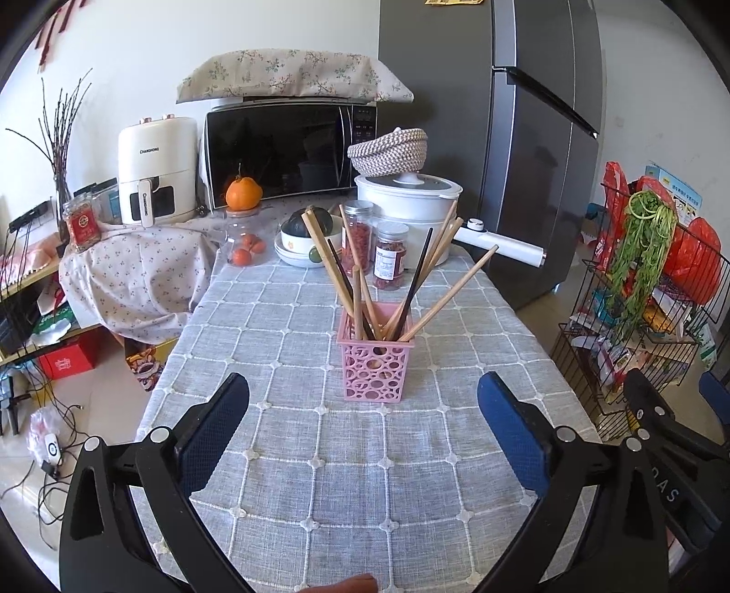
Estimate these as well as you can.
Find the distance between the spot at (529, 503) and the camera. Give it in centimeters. Approx. 19.5 cm.
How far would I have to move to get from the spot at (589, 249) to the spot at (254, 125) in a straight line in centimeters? Approx. 259.8 cm.
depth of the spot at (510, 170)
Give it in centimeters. Approx. 58.1 cm.
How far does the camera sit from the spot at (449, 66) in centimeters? Approx. 58.6 cm.
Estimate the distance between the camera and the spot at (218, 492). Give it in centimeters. Approx. 20.7 cm.
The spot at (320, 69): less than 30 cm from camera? No.
